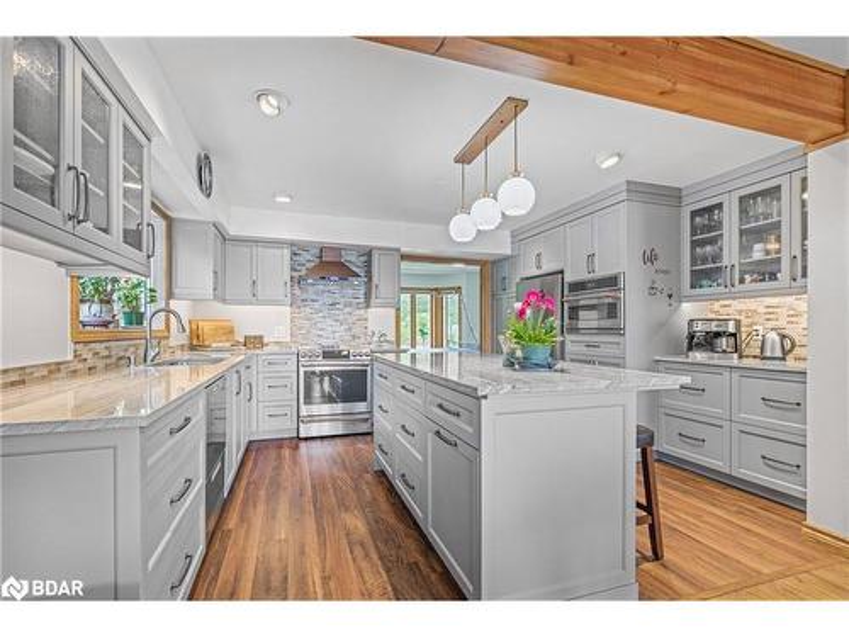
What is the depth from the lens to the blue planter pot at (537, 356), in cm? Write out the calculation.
Edge pixels: (521, 357), (553, 357)
True size across the line of sight: about 15.3 cm
Apparent size = 553 - 521 = 32 px
Focal length: about 430 px
Depth = focal length * true size / apparent size = 430 * 15.3 / 32 = 205.6 cm
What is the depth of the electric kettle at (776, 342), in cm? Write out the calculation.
Edge pixels: (760, 344), (796, 344)
True size across the line of sight: about 26.6 cm
Apparent size = 796 - 760 = 36 px
Depth = focal length * true size / apparent size = 430 * 26.6 / 36 = 317.7 cm
